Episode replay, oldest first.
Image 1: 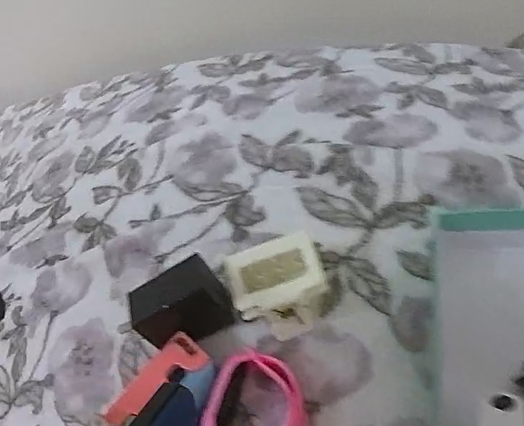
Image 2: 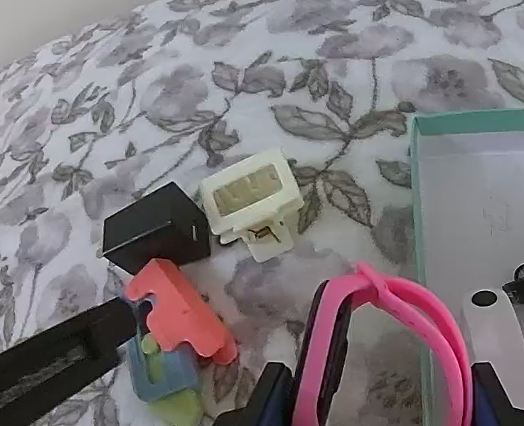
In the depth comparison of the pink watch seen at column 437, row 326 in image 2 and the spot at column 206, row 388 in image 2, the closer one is the pink watch seen at column 437, row 326 in image 2.
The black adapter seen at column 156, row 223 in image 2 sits 8.9 inches from the camera.
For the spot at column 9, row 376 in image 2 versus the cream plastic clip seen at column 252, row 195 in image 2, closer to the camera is the spot at column 9, row 376 in image 2.
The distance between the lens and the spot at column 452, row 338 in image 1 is 8.0 inches.
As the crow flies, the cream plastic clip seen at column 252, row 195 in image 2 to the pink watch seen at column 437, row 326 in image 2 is 5.6 inches.
